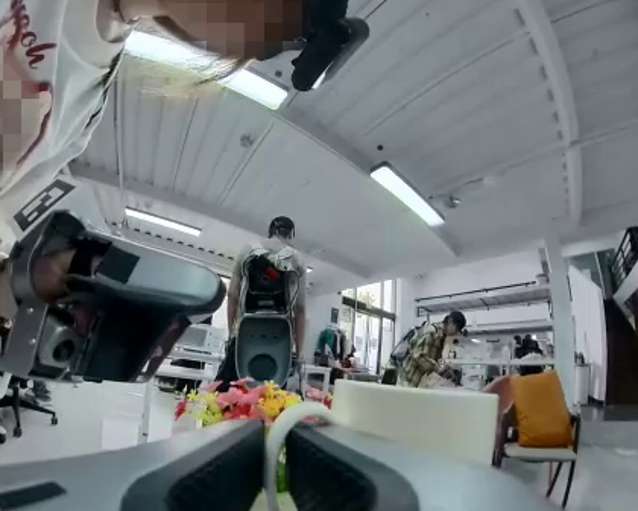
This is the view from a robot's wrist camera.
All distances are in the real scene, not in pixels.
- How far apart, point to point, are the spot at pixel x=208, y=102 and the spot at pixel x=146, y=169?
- approx. 4.7 ft
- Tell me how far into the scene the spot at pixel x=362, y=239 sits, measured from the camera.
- approx. 13.1 ft
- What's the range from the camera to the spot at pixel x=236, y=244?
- approx. 14.6 ft
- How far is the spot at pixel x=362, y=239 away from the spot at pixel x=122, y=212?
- approx. 14.1 ft
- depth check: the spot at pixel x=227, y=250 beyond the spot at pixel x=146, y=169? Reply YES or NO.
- YES
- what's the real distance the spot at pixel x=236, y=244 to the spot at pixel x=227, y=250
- approx. 1.4 ft
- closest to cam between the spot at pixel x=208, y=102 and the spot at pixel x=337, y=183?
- the spot at pixel x=208, y=102
